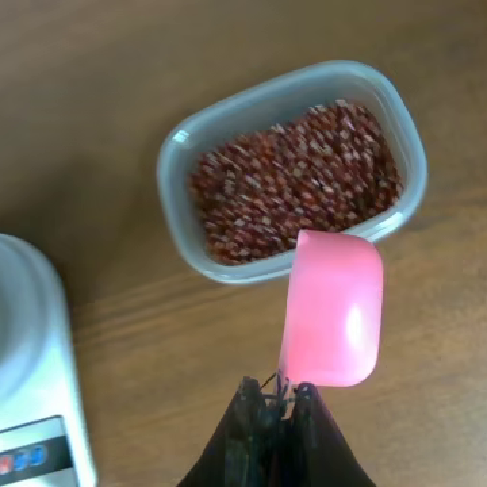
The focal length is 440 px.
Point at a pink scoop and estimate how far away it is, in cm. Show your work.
Location: (330, 346)
Opposite edges: (288, 304), (380, 316)
Apparent span = sqrt((380 - 288)**2 + (316 - 304)**2) = 93 px
Physical span ~ 2.4 cm
Depth = focal length * physical span / apparent span = 440 * 2.4 / 93 = 11.4 cm
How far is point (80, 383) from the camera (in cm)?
34.6
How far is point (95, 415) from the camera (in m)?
0.338
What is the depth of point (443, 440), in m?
0.291
